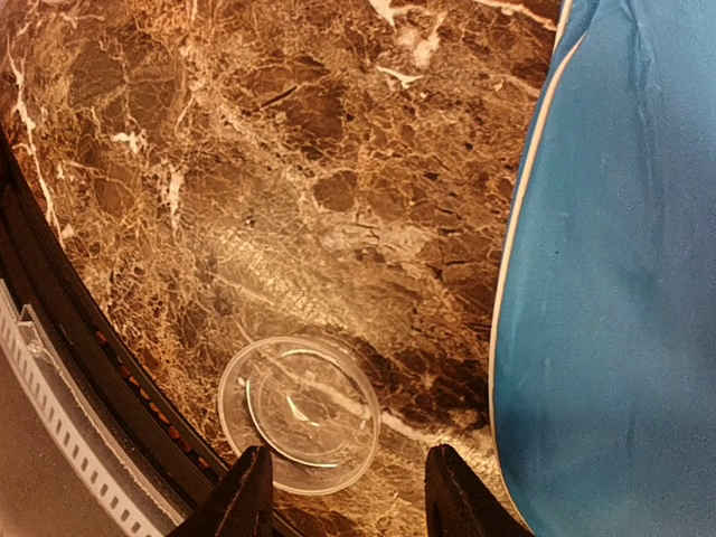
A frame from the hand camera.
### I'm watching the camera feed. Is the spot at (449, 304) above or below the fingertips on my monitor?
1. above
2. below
1

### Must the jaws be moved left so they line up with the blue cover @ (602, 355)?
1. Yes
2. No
2

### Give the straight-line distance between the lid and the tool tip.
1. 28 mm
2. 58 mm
2

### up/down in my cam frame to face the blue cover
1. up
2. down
1

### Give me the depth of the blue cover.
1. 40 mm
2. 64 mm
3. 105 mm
3

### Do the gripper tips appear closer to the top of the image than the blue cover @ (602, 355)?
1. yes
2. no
2

